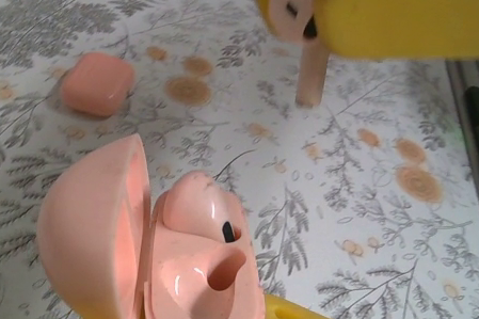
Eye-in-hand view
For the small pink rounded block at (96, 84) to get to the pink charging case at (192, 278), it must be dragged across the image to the right.
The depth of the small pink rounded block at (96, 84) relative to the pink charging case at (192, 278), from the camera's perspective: farther.
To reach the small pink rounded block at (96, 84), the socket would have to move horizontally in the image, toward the left.
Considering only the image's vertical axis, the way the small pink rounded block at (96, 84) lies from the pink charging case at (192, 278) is up.
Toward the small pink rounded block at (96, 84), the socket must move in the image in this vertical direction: up.
